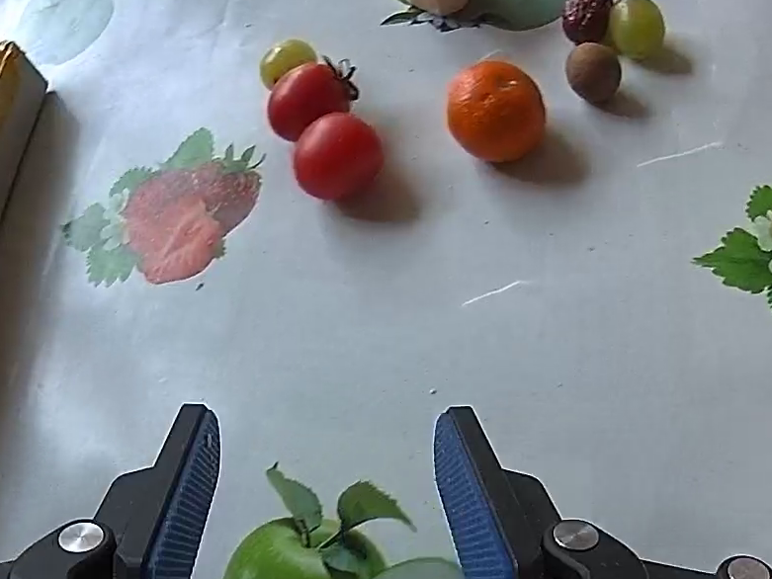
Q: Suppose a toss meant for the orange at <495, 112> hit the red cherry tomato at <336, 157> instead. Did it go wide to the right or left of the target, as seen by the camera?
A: left
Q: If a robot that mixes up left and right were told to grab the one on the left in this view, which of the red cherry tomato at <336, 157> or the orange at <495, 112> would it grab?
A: the orange
